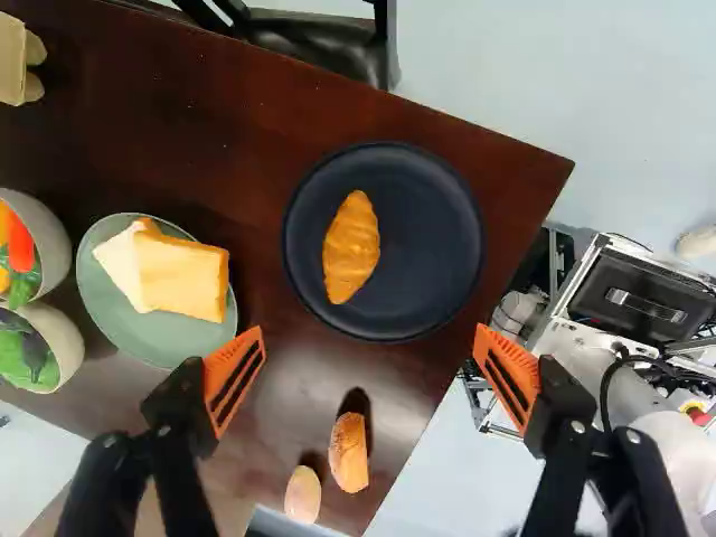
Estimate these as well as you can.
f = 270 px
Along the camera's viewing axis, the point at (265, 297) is 39.8 cm out.
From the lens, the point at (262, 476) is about 53.5 cm away.
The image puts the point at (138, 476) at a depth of 10.4 cm.
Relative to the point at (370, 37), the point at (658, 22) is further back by 25.0 cm.
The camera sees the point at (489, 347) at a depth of 16.0 cm.
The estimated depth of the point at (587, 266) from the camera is 52.5 cm.
